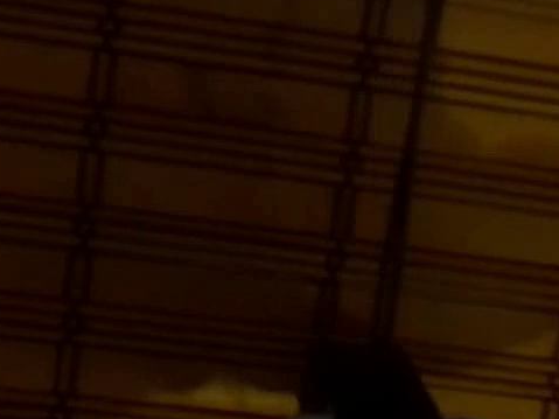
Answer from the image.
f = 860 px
Question: Is the point at column 149, row 293 less than 0.08 m from the camera?
[a] Yes
[b] No
Answer: b

Question: Let me check the distance from the point at column 149, row 293 to the point at column 453, row 230.
[a] 0.035 m
[b] 0.020 m
[c] 0.060 m
Answer: c

Question: If I'm looking through this camera, how far away is the point at column 487, row 79?
[a] 0.095 m
[b] 0.053 m
[c] 0.302 m
[d] 0.169 m
Answer: d

Question: Work out how far the point at column 319, row 162 is from the camera's viewpoint.
[a] 0.066 m
[b] 0.105 m
[c] 0.165 m
[d] 0.042 m
Answer: c

Question: Can you tell how far the point at column 188, row 68 is from the camera?
[a] 0.614 m
[b] 1.197 m
[c] 0.315 m
[d] 0.161 m
Answer: d

Question: What's the depth to the point at column 21, row 20?
[a] 0.310 m
[b] 0.436 m
[c] 0.157 m
[d] 0.221 m
Answer: c

Question: Taking depth into account, what's the distance between the point at column 319, row 162 and the point at column 188, row 68?
[a] 0.019 m
[b] 0.030 m
Answer: b

Question: Compute the depth of the point at column 277, row 343 in camera coordinates.
[a] 0.166 m
[b] 0.273 m
Answer: a

